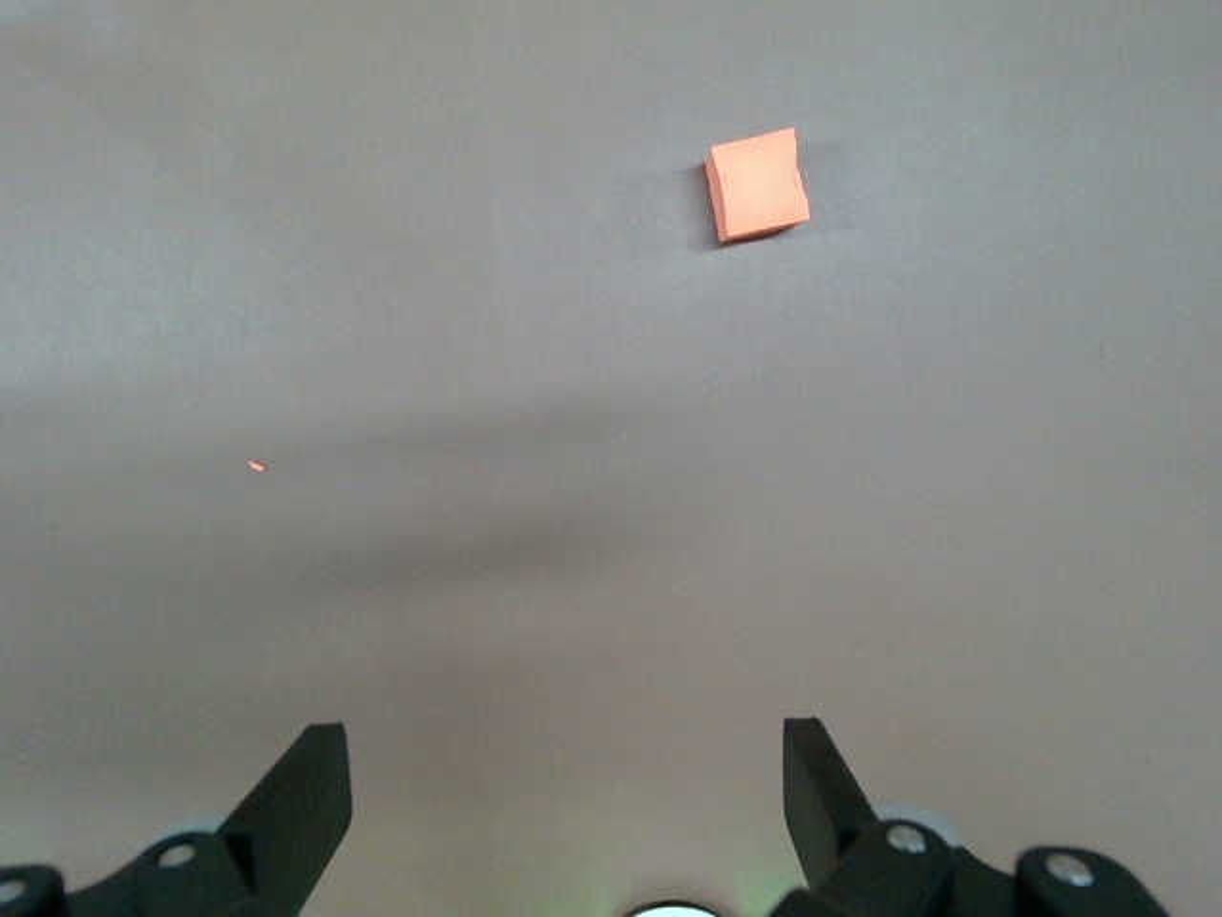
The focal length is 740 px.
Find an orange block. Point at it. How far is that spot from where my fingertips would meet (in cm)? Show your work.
Where the fingertips would meet: pixel (567, 730), depth ~ 16.4 cm
Orange block: pixel (753, 172), depth ~ 52.9 cm
Ahead = object depth - fingertip depth = 52.9 - 16.4 = 36.5 cm
Right of the fingertips ~ 10.9 cm
Down from the fingertips ~ -26.7 cm
Total distance = sqrt(ahead**2 + right**2 + down**2) = sqrt(36.5**2 + 10.9**2 + (-26.7)**2) = 46.5 cm
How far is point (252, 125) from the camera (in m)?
0.577
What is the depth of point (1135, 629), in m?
0.630
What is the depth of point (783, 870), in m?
0.700
